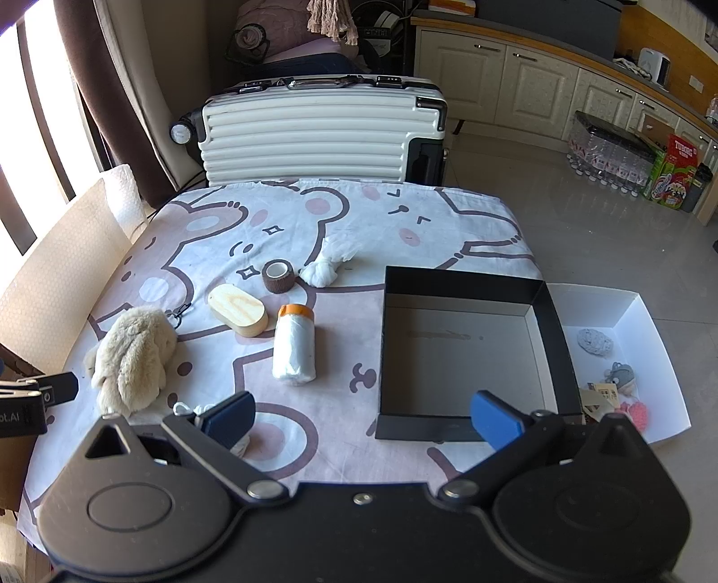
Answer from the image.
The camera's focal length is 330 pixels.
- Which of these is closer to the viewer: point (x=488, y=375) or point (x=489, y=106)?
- point (x=488, y=375)
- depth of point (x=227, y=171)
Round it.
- 0.61 metres
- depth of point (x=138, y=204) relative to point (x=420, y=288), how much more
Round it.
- 0.16 metres
